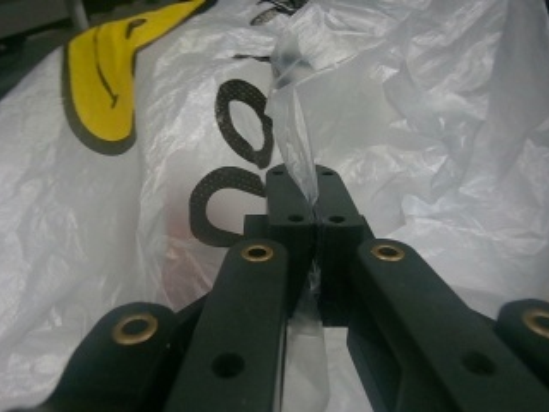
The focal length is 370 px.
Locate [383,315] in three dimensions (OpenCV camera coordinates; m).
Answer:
(0.018, 0.018, 0.063)

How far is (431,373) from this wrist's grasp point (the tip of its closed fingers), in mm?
66

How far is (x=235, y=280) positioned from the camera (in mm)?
69

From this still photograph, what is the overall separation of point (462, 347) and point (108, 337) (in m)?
0.052

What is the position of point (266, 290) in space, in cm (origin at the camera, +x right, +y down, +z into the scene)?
(-0.1, 1.5, 6.7)

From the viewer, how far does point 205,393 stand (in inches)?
1.90

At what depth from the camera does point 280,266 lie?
73 millimetres

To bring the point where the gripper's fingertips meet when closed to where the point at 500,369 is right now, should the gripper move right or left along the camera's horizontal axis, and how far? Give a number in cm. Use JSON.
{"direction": "right", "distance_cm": 2.0}

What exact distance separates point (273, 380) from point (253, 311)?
13 millimetres

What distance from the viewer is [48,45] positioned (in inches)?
74.11

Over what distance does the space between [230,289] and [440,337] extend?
1.37 inches

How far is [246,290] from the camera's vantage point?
0.067 meters

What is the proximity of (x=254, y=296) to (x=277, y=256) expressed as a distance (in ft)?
0.040

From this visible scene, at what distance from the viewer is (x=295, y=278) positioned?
8.7cm

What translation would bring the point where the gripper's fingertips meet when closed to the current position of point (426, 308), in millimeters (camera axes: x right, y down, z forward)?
(15, 14, -52)

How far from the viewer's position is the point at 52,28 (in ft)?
5.931

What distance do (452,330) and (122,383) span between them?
0.155 ft

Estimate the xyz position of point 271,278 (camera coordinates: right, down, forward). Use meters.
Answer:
(0.000, 0.014, 0.070)

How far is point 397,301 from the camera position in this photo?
61mm

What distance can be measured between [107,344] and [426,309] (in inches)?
1.95

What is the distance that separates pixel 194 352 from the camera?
0.177ft
